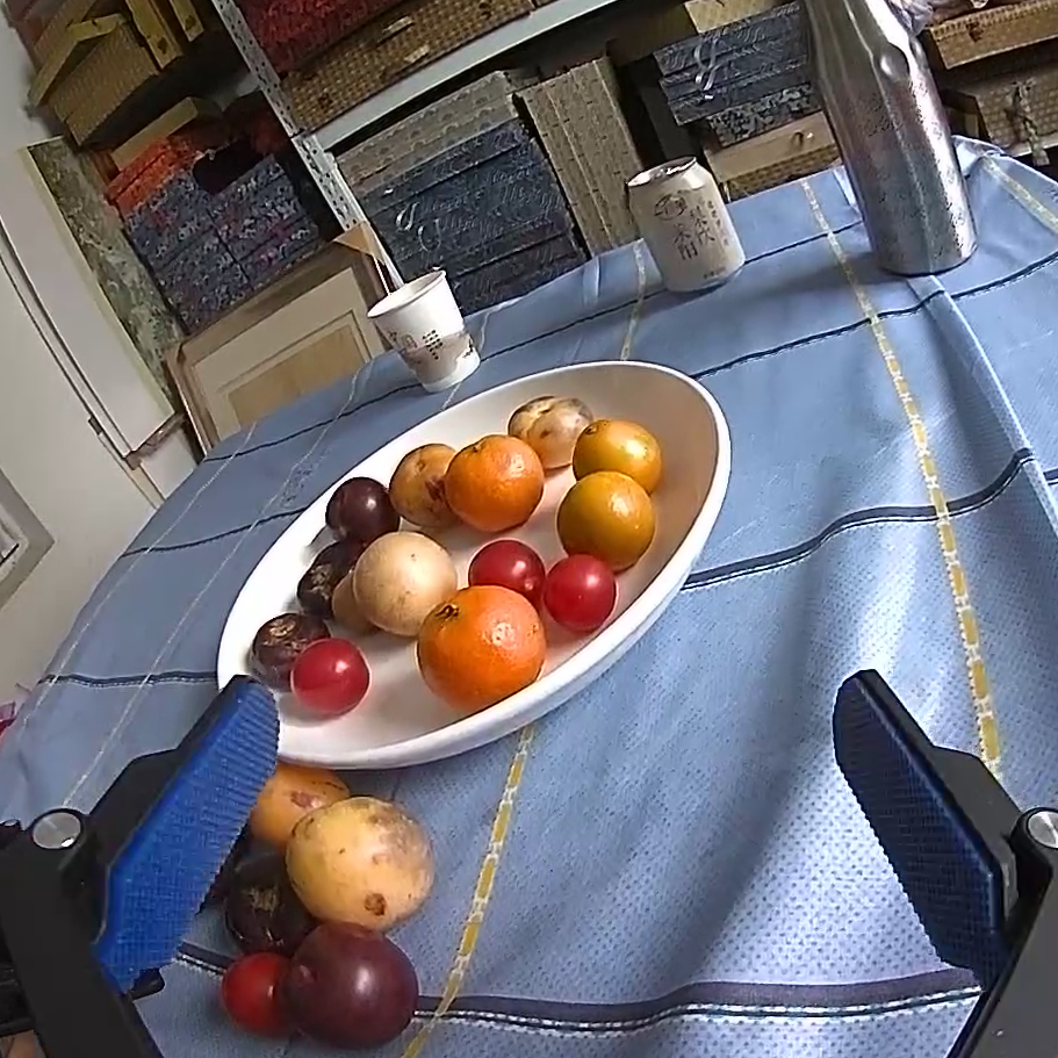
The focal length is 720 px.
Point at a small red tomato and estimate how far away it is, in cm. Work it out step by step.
Location: (583, 589)
Edges: (580, 554), (580, 633)
Apparent size = 633 - 554 = 79 px
Physical size ≈ 2.8 cm
Distance = focal length × physical size / apparent size = 720 × 2.8 / 79 = 25.5 cm
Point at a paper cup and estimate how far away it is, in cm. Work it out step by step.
Location: (422, 321)
Edges: (398, 351), (461, 316)
Apparent size = √((461 - 398)² + (351 - 316)²) = 72 px
Physical size ≈ 5.8 cm
Distance = focal length × physical size / apparent size = 720 × 5.8 / 72 = 58.0 cm
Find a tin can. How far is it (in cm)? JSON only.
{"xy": [679, 211], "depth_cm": 46.4}
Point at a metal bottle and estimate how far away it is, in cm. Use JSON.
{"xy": [879, 95], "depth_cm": 32.5}
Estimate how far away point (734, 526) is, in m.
0.283
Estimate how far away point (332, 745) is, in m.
0.252
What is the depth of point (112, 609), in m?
0.527
